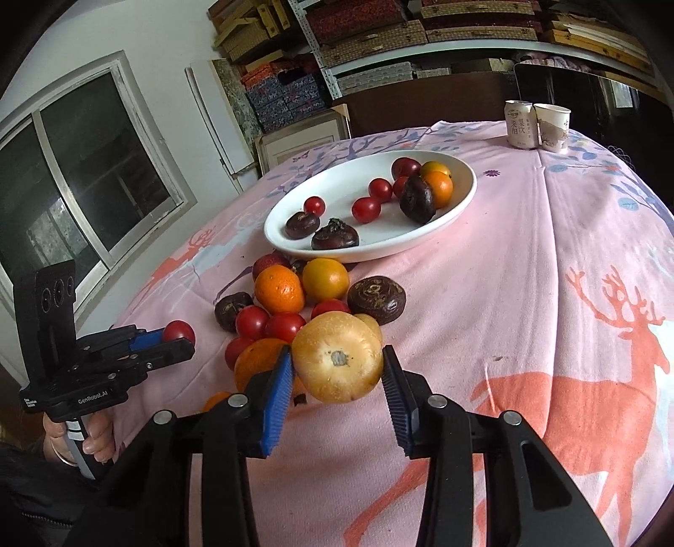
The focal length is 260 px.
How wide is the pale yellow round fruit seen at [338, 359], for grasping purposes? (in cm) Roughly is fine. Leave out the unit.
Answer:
4
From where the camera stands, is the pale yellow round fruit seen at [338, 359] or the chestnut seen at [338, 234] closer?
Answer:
pale yellow round fruit
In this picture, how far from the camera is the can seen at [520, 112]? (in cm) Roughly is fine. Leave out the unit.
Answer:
29
